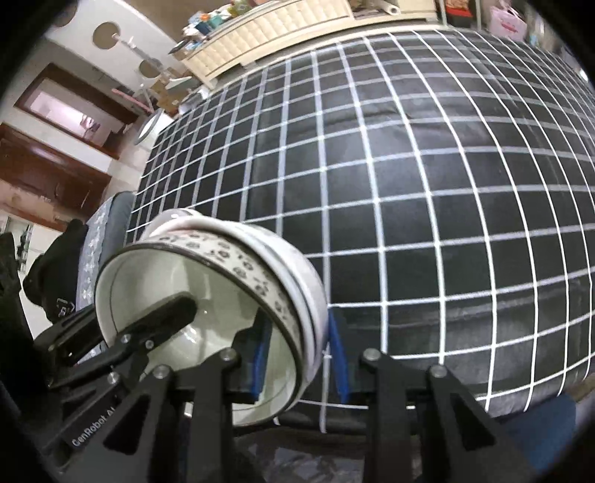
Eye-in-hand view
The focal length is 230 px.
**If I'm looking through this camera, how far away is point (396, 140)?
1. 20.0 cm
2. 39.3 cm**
1

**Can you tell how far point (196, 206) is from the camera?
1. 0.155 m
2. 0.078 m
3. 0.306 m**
3

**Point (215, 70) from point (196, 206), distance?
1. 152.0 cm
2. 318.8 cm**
1

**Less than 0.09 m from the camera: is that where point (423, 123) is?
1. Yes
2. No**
2

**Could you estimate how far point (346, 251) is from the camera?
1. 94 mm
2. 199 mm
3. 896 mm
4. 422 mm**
2

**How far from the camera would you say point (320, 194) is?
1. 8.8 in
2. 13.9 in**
1

